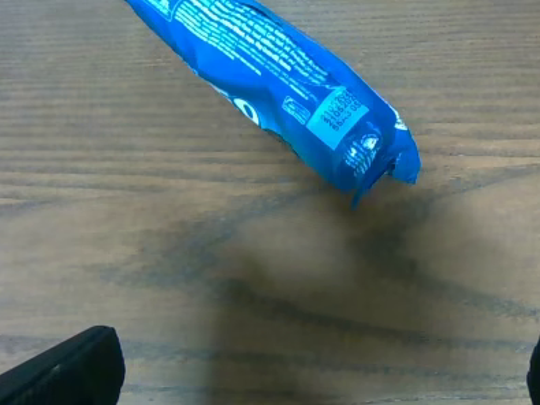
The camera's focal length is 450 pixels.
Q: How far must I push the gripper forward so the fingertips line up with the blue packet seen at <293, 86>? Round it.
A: 12 centimetres more.
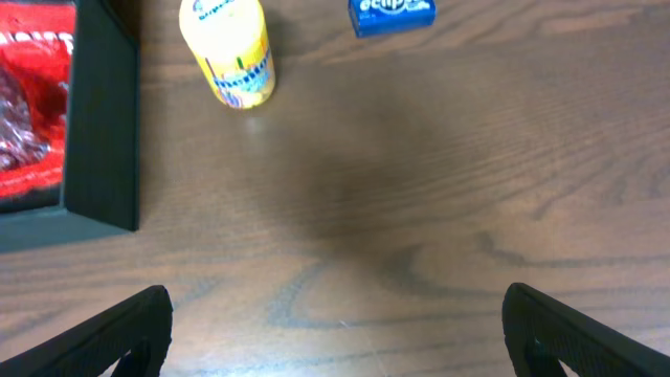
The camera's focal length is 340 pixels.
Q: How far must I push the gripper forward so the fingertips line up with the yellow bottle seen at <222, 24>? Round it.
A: 17 centimetres more.
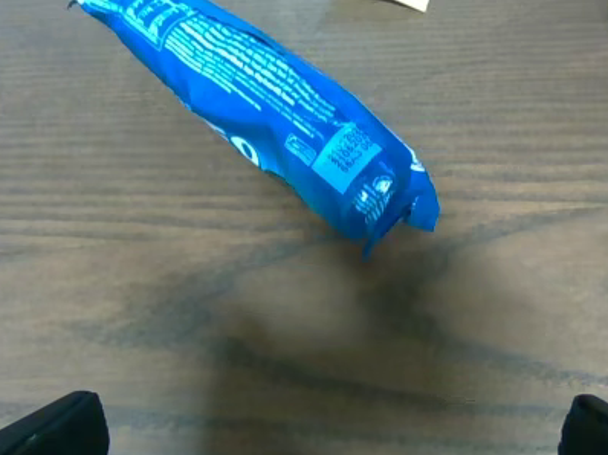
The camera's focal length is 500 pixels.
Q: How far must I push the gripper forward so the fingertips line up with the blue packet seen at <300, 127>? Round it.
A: 12 centimetres more.
